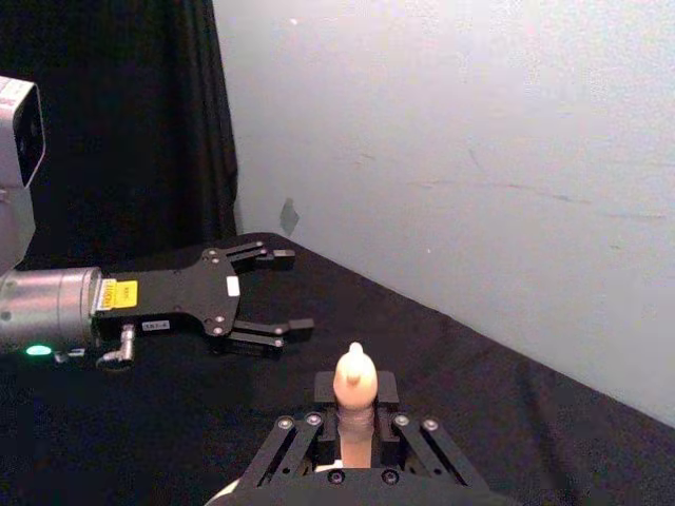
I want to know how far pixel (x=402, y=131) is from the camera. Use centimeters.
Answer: roughly 51.8cm
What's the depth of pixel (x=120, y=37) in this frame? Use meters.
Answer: roughly 0.743m
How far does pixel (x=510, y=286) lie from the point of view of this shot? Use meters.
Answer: roughly 0.450m
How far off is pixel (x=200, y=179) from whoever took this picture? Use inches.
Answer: roughly 34.2in
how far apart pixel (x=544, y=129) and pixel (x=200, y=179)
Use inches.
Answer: roughly 26.8in
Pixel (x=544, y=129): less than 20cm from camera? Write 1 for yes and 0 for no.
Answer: 0
